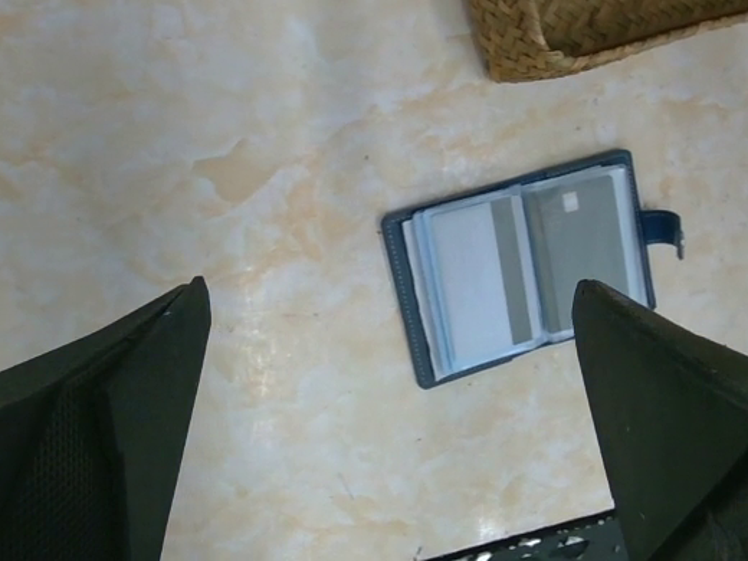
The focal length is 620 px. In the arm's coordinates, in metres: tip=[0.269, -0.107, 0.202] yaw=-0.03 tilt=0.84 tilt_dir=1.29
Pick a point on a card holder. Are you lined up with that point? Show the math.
Card holder: pixel (525, 263)
Going straight down, the gripper lands at: (292, 229)
Offset right in the picture ≈ 0.130 m
Offset up in the picture ≈ -0.021 m
Picture right, in the arm's axes = (cos(yaw), sin(yaw)) = (cos(-0.03), sin(-0.03)) = (1.000, -0.030)
Picture up, in the arm's axes = (-sin(yaw), cos(yaw)) = (0.030, 1.000)
Move = offset right × picture right + offset up × picture up = 0.130 × (1.000, -0.030) + (-0.021) × (0.030, 1.000) = (0.129, -0.025) m
Goal = tip + move = (0.269, -0.107) + (0.129, -0.025) = (0.398, -0.132) m
Distance to move = √(0.129² + (-0.025)²) = 0.131 m
Lined up (within 0.02 m)? 0.131 ≥ 0.02, so no
